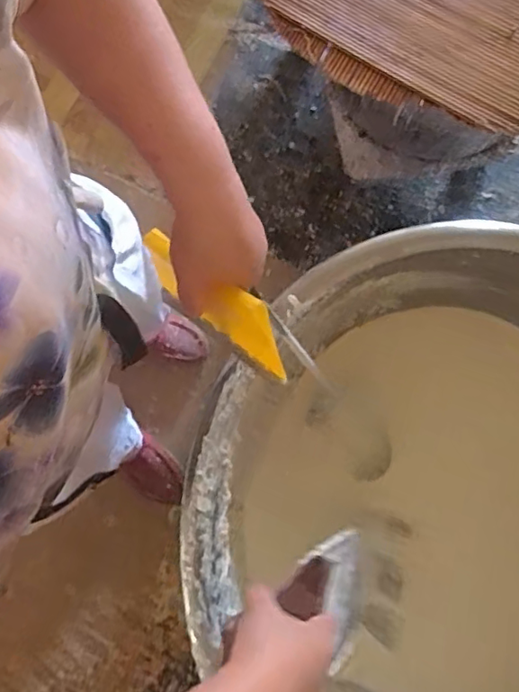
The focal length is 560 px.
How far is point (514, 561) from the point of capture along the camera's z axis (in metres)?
0.784

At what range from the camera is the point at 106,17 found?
317mm

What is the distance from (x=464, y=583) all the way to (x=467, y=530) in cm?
6.1

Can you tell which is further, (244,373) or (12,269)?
(244,373)

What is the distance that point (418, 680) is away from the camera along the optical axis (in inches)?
29.69

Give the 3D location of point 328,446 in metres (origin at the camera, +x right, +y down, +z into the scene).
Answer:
(0.085, 0.112, 0.730)

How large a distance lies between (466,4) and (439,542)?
70.9 centimetres

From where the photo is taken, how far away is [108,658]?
1254 millimetres

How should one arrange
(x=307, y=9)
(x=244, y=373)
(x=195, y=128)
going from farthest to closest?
(x=307, y=9) → (x=244, y=373) → (x=195, y=128)

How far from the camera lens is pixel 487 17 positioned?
62.8 centimetres

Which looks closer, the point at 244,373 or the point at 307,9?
the point at 244,373

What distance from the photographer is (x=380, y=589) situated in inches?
28.36

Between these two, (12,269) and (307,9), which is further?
(307,9)

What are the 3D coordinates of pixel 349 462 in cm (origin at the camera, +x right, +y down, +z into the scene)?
(10.9, 12.9, 72.6)

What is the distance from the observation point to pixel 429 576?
2.681 ft

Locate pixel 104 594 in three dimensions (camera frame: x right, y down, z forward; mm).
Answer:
(-309, 471, 1282)

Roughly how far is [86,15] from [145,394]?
915 millimetres

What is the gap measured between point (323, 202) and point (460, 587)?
2.561 feet

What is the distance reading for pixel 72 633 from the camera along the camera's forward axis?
127.2cm

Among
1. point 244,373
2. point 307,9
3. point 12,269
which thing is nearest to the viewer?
point 12,269

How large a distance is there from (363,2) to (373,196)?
604 mm

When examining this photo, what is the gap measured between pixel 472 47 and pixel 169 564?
1.112m

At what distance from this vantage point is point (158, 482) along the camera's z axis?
1.187 metres
